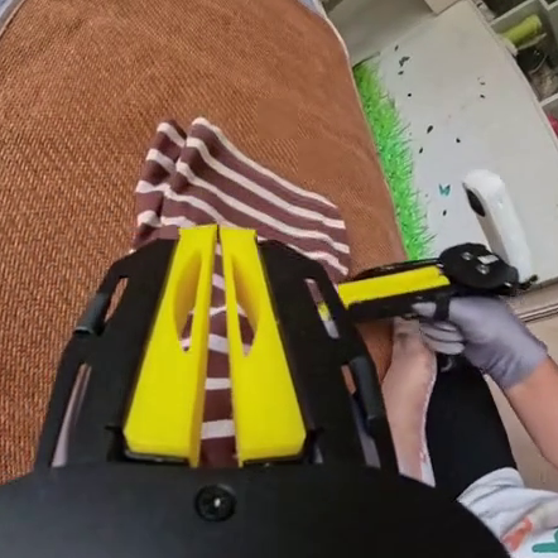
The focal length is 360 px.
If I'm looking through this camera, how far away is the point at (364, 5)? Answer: about 221 centimeters
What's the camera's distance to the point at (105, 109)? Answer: about 34 centimeters
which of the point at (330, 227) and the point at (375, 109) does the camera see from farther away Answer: the point at (375, 109)
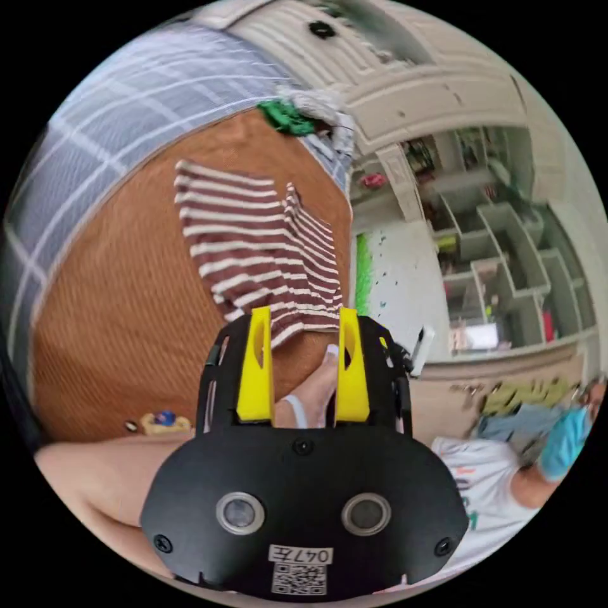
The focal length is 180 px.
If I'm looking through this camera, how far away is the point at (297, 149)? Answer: about 65 centimeters
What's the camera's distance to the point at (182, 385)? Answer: about 25 centimeters
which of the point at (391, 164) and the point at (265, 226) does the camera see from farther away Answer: the point at (391, 164)
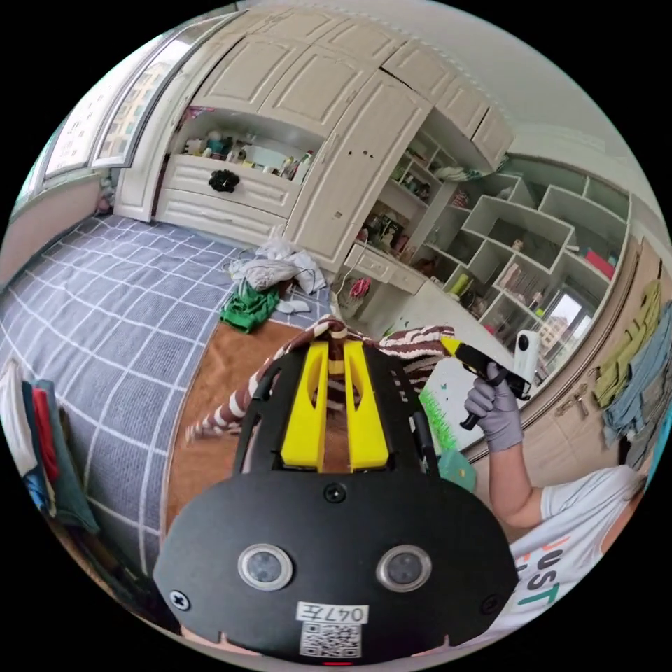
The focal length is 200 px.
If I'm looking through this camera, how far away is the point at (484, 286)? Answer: about 199 centimeters
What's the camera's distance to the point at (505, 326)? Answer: about 155 centimeters
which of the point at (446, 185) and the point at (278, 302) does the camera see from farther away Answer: the point at (446, 185)
